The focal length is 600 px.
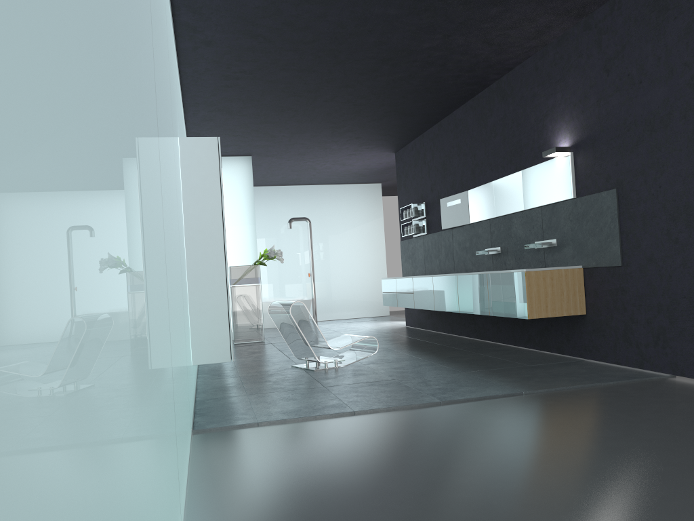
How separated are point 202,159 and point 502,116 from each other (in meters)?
4.57

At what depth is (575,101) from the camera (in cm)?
683

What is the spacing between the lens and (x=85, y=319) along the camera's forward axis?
83cm

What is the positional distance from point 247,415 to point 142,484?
12.4 feet

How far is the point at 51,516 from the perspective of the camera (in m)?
0.61

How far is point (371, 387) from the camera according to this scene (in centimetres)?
604

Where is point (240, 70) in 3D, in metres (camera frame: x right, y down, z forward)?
(-1.34, -2.54, 7.53)

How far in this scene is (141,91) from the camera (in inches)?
78.1

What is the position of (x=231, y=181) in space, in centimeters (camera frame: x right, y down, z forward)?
(-237, -189, 1233)

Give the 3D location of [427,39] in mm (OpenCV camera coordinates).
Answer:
(924, -2688, 6911)

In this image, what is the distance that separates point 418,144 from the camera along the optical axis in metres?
11.7

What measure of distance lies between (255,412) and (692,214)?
13.8 ft

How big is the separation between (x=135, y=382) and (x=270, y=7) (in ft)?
17.5

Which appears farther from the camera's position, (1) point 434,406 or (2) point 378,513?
(1) point 434,406

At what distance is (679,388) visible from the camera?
516cm

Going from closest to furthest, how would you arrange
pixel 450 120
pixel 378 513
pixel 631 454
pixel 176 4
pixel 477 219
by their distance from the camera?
pixel 378 513
pixel 631 454
pixel 176 4
pixel 477 219
pixel 450 120

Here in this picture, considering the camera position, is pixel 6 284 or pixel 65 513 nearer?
pixel 6 284

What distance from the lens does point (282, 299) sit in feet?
50.1

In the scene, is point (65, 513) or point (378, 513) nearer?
point (65, 513)

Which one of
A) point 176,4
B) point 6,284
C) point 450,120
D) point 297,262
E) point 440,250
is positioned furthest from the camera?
point 297,262

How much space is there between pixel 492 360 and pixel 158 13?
5436 millimetres

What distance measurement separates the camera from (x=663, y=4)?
549cm

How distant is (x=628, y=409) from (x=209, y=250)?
3.92 m
